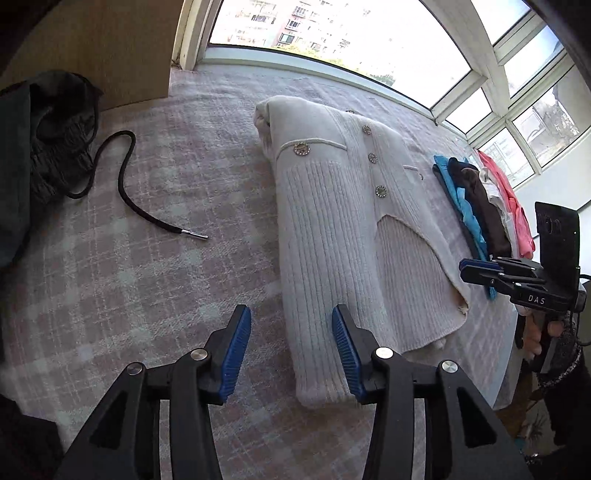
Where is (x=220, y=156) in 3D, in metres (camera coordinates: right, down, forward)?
(-0.062, -0.084, 0.181)

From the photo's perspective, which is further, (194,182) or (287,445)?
(194,182)

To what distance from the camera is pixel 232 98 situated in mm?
217

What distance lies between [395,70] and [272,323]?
0.667 m

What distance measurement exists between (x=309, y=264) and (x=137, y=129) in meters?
0.200

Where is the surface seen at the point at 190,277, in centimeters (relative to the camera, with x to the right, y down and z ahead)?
(-6.6, 1.6, 13.8)

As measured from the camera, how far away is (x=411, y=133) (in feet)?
1.355

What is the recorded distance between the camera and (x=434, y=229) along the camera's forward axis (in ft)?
0.652

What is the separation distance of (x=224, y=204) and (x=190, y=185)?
0.105ft

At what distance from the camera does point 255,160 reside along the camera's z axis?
19.5cm

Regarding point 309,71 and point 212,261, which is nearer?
point 212,261

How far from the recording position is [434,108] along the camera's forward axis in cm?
62.2

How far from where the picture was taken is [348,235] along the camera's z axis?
0.153 meters

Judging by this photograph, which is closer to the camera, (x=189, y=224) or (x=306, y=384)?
(x=306, y=384)

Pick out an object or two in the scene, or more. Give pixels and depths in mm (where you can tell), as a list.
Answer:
- cardigan (332, 229): 152 mm
- cord (122, 174)
- blanket (166, 207): 146 mm

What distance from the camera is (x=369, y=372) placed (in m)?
0.070

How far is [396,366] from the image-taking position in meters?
0.067

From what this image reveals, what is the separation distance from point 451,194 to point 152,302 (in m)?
0.472
